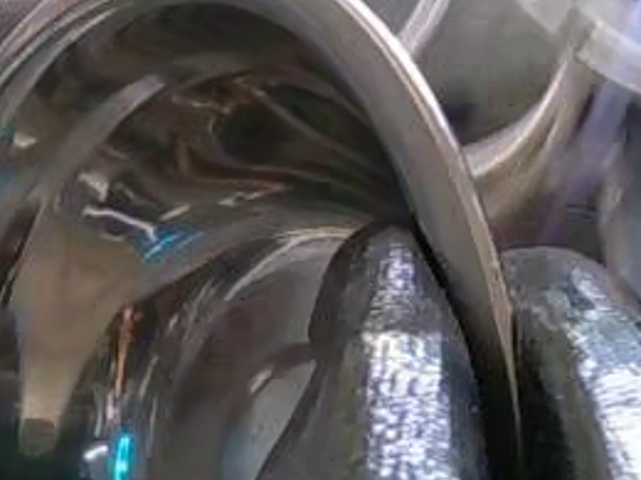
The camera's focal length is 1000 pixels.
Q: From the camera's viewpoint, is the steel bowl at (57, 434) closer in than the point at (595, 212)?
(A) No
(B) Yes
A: (B)
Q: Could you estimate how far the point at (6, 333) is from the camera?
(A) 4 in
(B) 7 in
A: (B)
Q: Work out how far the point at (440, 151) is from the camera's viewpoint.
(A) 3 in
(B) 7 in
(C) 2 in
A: (A)
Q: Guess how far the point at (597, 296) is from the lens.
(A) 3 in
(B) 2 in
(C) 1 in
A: (A)
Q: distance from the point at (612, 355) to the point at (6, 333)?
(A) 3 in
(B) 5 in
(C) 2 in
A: (B)
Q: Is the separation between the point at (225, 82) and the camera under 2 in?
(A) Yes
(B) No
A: (B)
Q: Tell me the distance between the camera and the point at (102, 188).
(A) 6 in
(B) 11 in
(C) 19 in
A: (A)
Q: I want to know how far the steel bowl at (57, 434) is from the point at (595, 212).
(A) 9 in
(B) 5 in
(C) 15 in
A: (A)
